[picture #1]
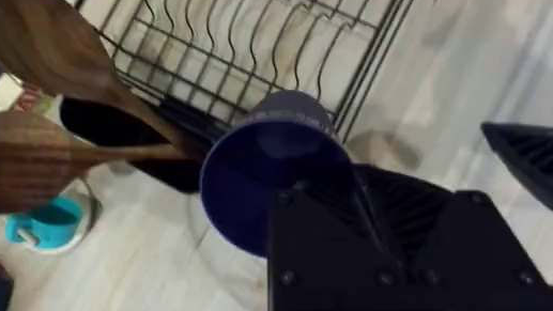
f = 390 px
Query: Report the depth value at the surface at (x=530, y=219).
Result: 17 inches
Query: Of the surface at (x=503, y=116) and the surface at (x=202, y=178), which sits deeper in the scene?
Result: the surface at (x=503, y=116)
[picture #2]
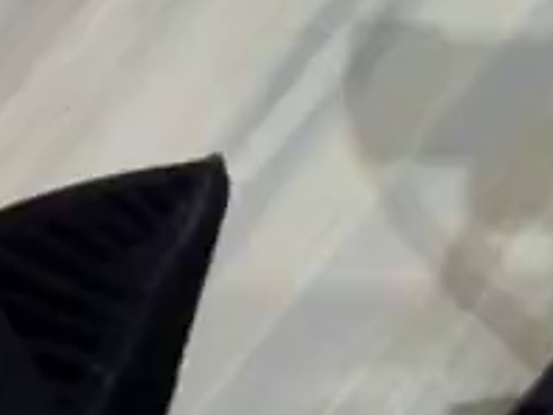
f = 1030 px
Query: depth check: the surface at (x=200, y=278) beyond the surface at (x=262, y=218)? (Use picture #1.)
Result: yes
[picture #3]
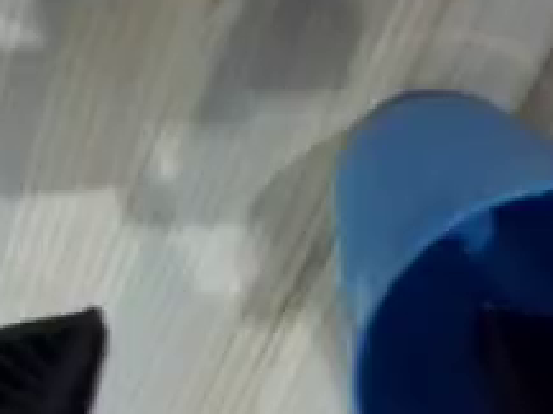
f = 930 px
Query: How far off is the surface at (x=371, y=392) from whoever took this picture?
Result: 8 inches
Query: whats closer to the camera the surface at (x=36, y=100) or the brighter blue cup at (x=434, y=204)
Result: the brighter blue cup at (x=434, y=204)
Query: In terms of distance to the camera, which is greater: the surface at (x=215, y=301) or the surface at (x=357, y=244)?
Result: the surface at (x=215, y=301)
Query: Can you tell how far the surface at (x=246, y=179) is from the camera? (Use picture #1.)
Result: 8 inches
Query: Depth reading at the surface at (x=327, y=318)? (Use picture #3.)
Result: 11 inches
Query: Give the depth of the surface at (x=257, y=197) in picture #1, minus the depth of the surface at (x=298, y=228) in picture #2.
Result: -9 inches
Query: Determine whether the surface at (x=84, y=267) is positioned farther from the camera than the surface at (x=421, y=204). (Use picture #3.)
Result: yes
